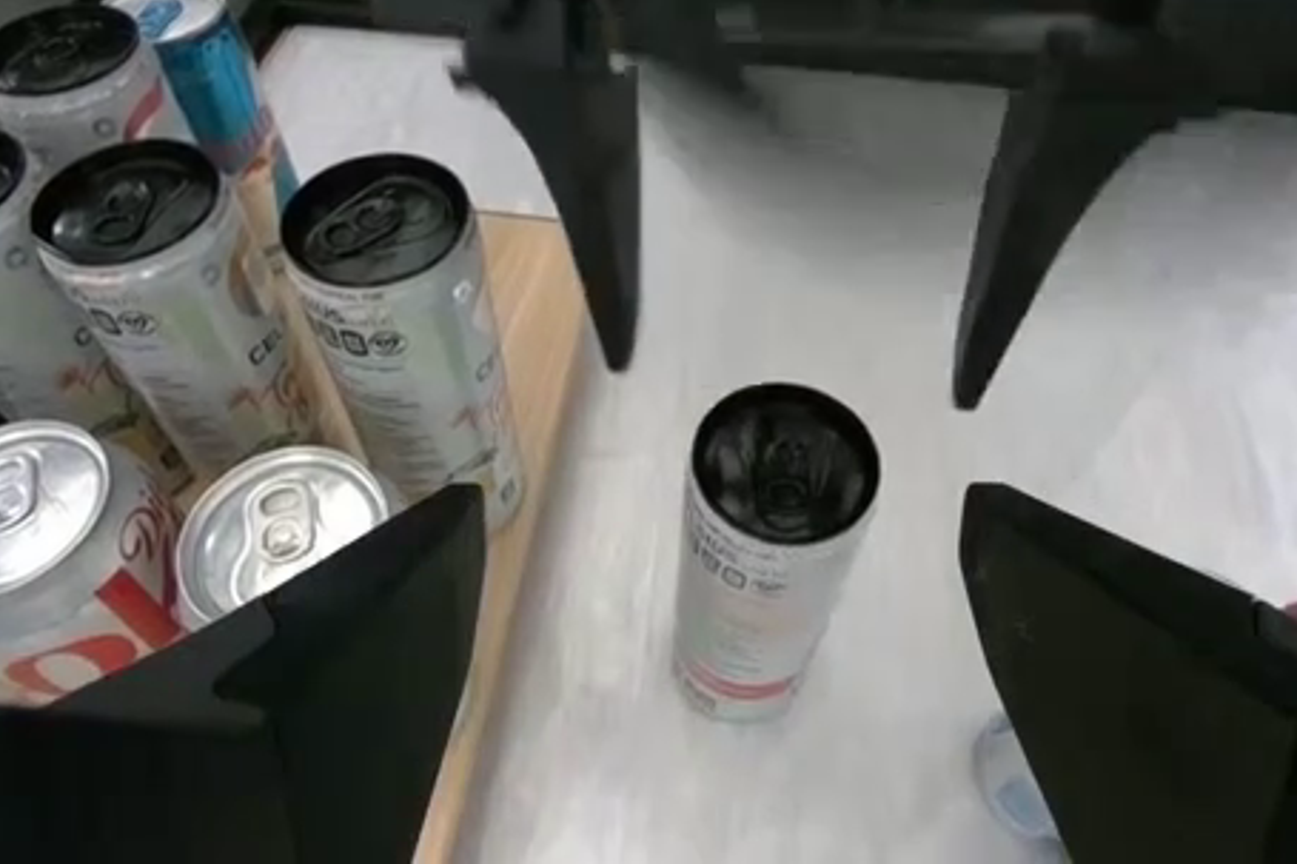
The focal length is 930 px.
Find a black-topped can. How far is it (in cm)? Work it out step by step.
Position in the image: (785, 451)
Edges: (684, 541), (851, 565)
Size in the image = √((851 - 684)² + (565 - 541)²) = 169 px
True size ≈ 4.8 cm
Depth = focal length × true size / size in the image = 930 × 4.8 / 169 = 26.4 cm
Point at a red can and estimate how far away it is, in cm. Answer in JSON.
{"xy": [38, 526], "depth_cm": 24.0}
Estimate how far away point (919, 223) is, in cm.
55.2
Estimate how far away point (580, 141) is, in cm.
19.2
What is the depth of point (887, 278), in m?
0.52
